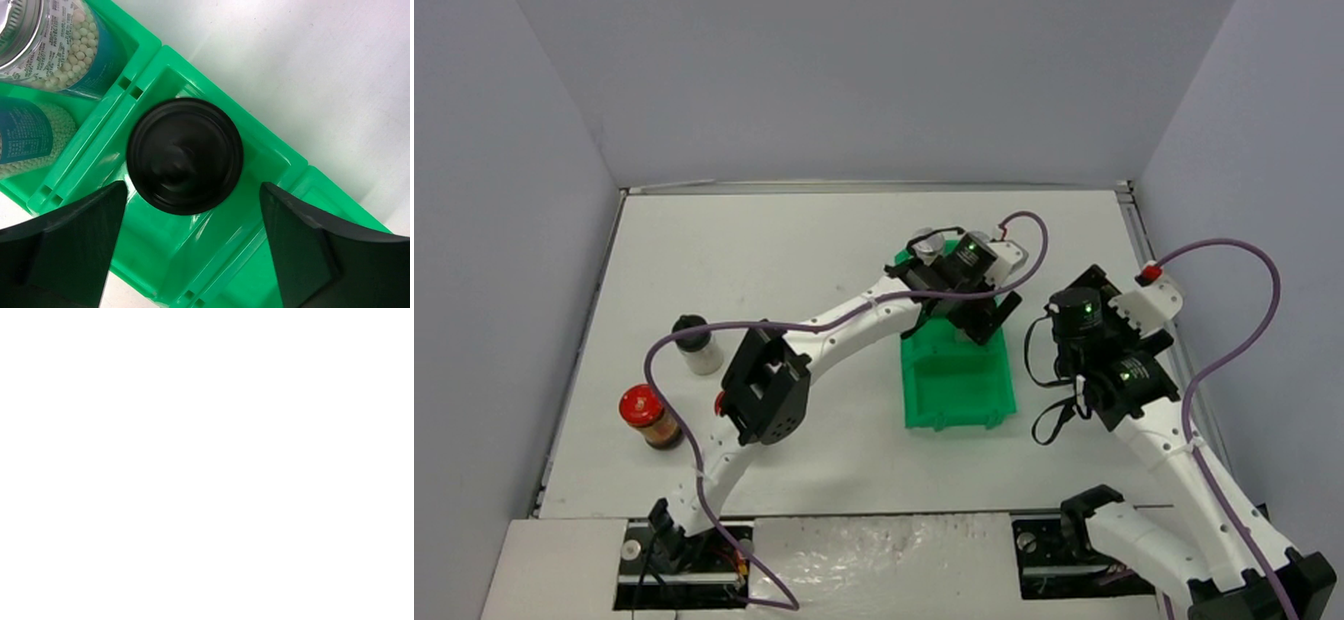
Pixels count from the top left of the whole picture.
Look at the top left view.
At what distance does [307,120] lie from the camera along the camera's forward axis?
235mm

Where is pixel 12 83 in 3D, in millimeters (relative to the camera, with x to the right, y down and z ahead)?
(-89, -35, 116)

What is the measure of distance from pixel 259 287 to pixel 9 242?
0.249m

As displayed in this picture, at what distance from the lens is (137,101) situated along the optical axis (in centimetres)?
15.6

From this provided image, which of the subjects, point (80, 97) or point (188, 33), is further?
point (188, 33)

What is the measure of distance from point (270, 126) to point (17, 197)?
9.02 inches

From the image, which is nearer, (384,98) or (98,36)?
(98,36)

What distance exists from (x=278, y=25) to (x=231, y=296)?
0.267 metres

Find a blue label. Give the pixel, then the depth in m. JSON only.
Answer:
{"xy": [22, 137], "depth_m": 0.162}

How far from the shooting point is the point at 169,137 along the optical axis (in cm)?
13.2

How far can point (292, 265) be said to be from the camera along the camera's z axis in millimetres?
98

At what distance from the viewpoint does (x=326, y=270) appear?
71 millimetres

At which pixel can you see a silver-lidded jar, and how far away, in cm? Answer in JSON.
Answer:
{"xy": [38, 38], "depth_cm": 9.7}

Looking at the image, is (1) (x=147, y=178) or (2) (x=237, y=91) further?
(2) (x=237, y=91)

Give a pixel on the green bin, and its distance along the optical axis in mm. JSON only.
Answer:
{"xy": [211, 257], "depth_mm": 171}

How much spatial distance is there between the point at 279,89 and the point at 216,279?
0.558 feet

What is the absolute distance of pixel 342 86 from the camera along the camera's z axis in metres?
0.231

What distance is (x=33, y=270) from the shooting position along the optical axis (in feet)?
0.231

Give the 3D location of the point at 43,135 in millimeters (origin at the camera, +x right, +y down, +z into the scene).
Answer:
(-117, -17, 183)

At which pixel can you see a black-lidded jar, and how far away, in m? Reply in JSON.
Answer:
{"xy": [184, 155], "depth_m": 0.130}

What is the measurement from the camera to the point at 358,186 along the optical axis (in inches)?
9.61
